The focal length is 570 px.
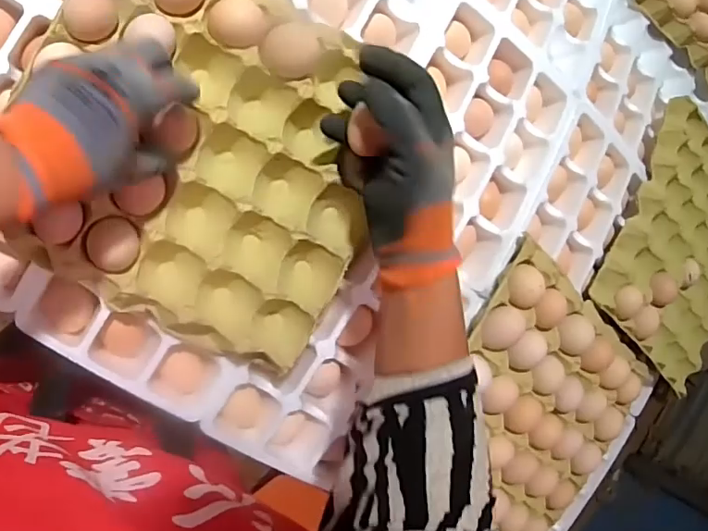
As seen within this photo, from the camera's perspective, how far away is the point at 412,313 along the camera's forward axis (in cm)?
37.5

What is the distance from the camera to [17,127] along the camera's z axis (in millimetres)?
259

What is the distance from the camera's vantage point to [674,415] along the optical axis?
2.217 metres

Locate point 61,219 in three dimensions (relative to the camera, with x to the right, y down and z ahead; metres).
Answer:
(-0.210, -0.032, 0.371)

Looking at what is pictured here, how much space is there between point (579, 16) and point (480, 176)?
0.246 m

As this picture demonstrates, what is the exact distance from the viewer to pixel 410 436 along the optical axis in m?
0.365

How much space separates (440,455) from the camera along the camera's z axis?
0.357 metres

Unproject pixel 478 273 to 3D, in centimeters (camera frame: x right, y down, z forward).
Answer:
(12.9, 0.9, 57.2)

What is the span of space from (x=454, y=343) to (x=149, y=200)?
0.810 ft

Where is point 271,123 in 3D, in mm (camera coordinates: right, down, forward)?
(-62, -110, 428)

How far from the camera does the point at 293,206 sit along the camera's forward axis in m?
0.455

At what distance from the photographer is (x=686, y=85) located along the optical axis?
2.216 ft

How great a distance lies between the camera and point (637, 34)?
634mm

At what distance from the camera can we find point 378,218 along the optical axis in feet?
1.229
